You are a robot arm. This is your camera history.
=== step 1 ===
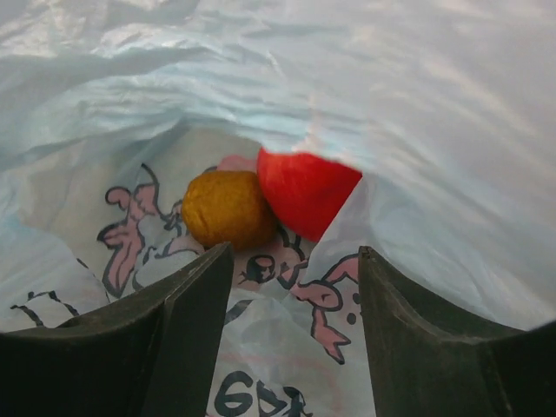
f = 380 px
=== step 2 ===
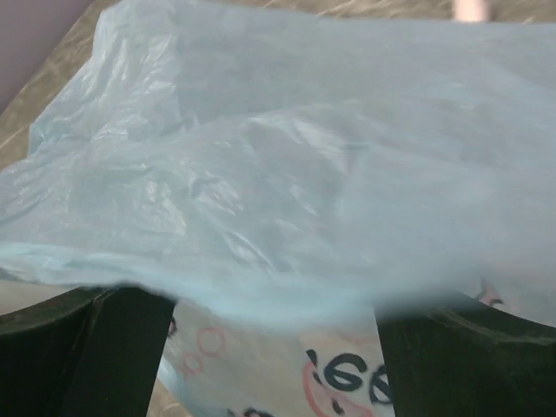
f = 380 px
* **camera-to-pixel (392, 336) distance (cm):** 11.2
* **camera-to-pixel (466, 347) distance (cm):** 6.6
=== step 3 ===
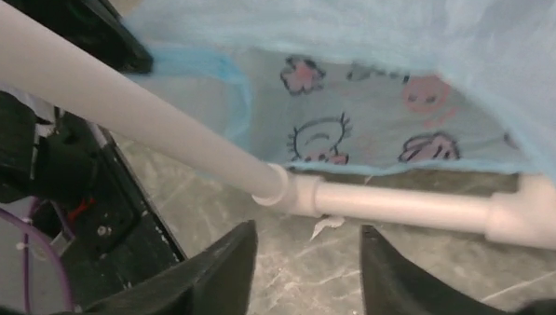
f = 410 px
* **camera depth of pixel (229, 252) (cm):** 11.0
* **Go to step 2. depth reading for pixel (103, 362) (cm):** 8.8
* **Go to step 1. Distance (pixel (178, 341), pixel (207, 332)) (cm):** 2.5
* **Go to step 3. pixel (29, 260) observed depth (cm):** 49.3
